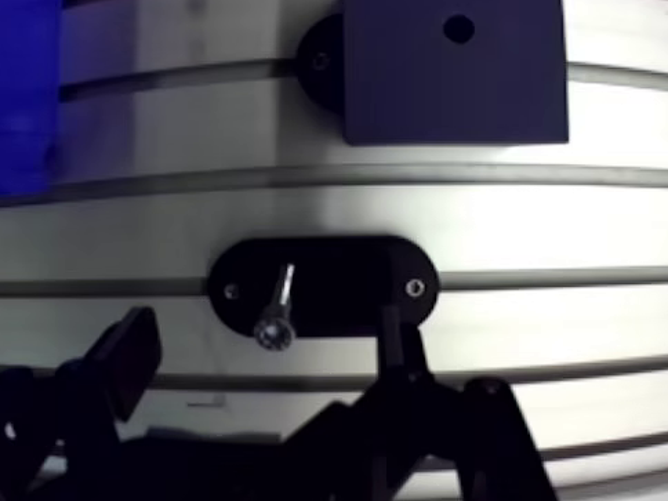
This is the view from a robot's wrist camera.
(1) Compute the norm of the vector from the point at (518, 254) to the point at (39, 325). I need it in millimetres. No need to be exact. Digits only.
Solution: 253
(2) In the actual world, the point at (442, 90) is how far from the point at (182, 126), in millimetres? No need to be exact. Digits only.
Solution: 129
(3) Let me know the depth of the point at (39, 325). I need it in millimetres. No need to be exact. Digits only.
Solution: 257
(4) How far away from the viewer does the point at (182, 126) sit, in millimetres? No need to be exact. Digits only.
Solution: 235
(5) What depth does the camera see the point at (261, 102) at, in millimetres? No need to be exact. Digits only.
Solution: 232
